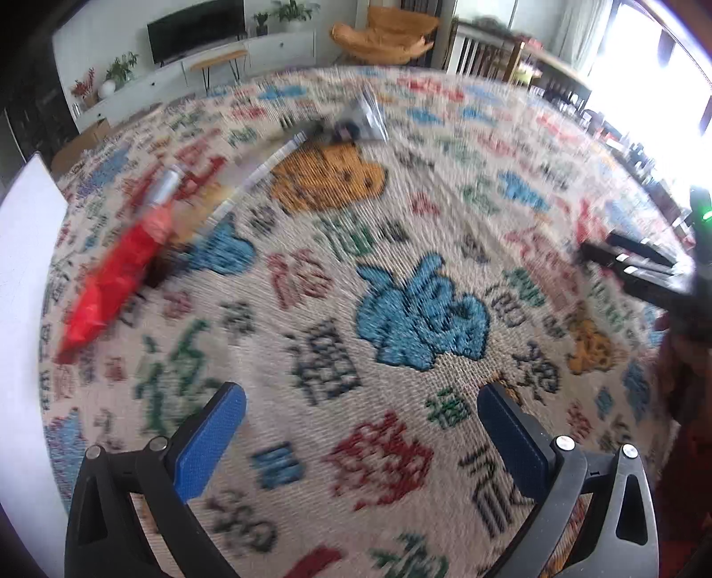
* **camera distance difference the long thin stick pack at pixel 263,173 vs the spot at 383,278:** 0.037 meters
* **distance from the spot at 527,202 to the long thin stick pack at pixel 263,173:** 0.230 meters
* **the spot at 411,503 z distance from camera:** 0.100 meters
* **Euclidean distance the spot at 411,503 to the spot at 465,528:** 0.034 meters
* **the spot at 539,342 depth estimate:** 0.140 meters
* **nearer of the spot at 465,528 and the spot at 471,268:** the spot at 465,528
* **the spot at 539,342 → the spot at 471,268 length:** 0.064 meters
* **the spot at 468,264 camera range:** 0.162 meters
